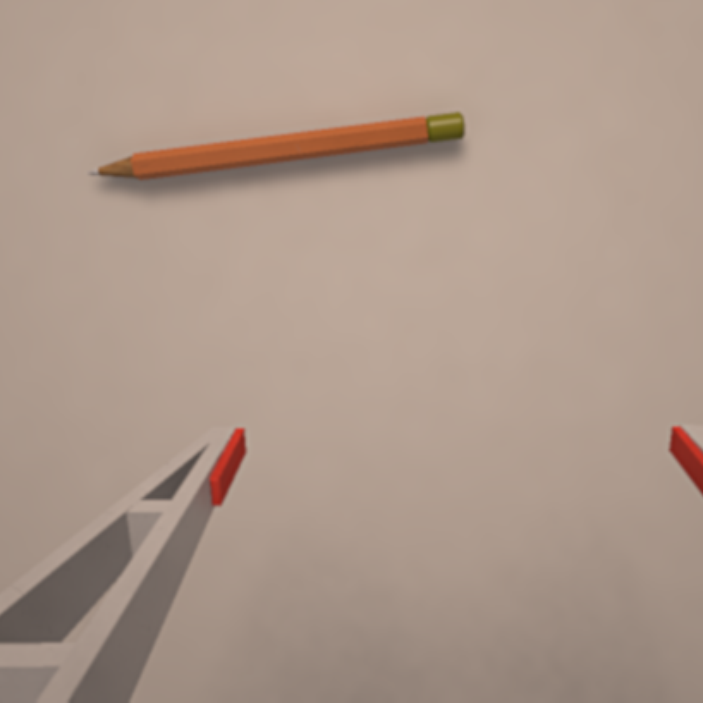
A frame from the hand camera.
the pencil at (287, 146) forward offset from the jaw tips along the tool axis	95mm
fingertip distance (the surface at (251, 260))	122mm
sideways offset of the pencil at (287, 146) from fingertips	Left: 49mm
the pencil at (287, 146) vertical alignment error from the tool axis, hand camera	Up: 52mm
